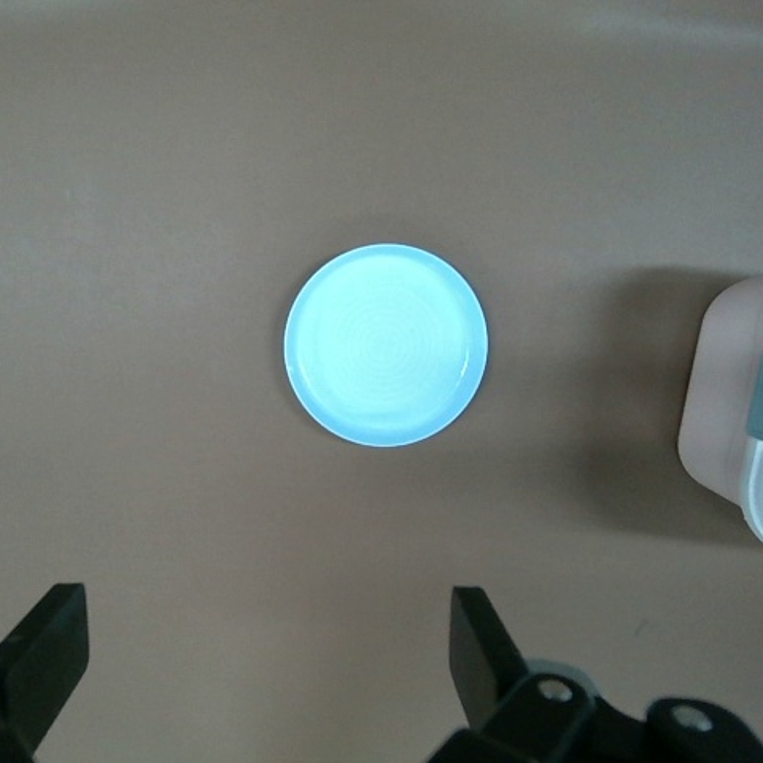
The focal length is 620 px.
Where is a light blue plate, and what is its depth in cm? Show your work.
Location: (383, 342)
Edge pixels: (283, 345), (488, 345)
Apparent span = 488 - 283 = 205 px
Actual span ~ 18.9 cm
Depth = focal length * actual span / apparent span = 620 * 18.9 / 205 = 57.2 cm
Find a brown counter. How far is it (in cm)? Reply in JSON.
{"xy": [32, 239], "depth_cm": 57.9}
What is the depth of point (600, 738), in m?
0.10
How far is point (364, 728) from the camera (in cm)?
63.2
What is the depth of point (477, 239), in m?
0.57
